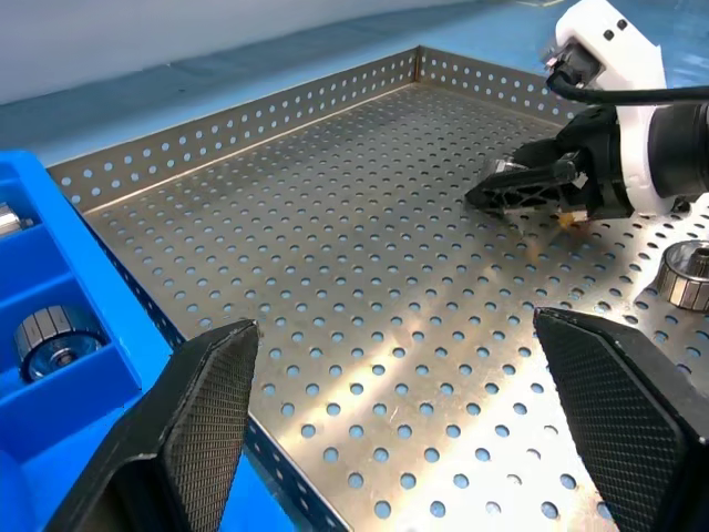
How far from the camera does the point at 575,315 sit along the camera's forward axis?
9.3 centimetres

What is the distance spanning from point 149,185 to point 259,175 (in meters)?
0.094

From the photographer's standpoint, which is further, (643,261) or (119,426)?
(643,261)

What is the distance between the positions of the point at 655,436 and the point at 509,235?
10.61 inches

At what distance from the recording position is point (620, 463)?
0.072 m

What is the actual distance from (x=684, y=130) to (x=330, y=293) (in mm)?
216

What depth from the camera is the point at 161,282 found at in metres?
0.293

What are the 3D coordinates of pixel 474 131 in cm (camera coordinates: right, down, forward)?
(12.0, -13.8, 44.3)

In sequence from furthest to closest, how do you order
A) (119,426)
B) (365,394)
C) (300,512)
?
(365,394), (300,512), (119,426)

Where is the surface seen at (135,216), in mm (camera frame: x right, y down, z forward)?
(-173, -41, 345)

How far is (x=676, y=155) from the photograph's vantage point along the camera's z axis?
234 mm

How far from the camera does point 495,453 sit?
20.2 cm

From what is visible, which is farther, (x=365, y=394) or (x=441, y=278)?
(x=441, y=278)

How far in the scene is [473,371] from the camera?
23.7 cm

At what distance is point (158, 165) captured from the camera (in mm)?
375

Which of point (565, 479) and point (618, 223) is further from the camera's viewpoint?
point (618, 223)

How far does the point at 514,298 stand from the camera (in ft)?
0.904

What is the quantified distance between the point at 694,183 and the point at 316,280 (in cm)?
22.4

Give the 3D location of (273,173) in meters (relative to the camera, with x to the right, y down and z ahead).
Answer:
(-0.073, -0.084, 0.387)

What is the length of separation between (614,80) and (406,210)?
16.1 cm

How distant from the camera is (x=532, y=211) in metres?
0.328

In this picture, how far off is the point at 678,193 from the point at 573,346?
0.725 feet

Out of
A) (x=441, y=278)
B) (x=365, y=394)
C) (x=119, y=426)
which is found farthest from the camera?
(x=441, y=278)
